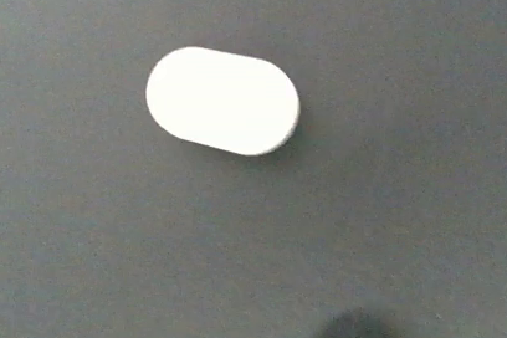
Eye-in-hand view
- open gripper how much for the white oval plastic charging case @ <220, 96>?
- 4.0cm
